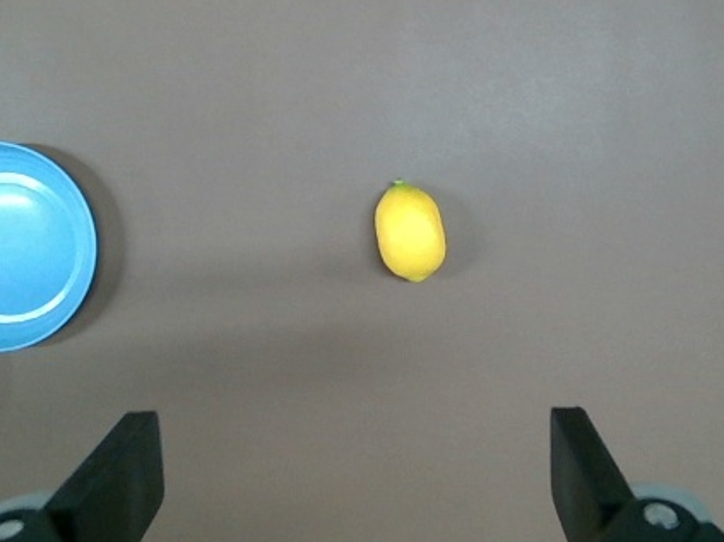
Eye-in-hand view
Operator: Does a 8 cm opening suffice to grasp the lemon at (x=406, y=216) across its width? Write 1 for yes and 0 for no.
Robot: 1
